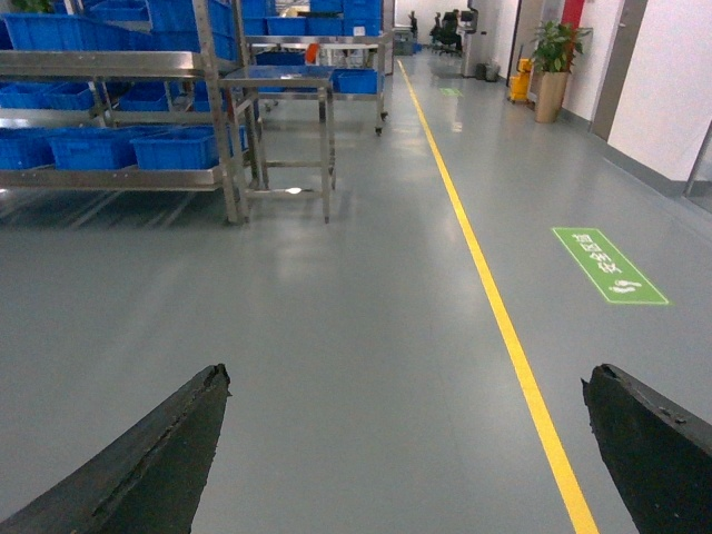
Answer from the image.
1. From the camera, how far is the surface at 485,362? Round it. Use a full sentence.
Seen from the camera, the surface at 485,362 lies at a depth of 5 ft.
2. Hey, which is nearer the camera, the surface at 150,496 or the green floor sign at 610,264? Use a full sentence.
Comparing the surface at 150,496 with the green floor sign at 610,264, the nearer to the camera is the surface at 150,496.
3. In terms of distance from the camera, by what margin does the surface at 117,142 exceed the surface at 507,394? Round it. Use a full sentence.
The camera's distance to the surface at 117,142 is greater than its distance to the surface at 507,394 by 3 ft.
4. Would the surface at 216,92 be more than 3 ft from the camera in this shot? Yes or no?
Yes
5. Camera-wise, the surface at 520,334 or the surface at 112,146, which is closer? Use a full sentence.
Between the surface at 112,146 and the surface at 520,334, the nearer to the camera turns out to be the surface at 520,334.
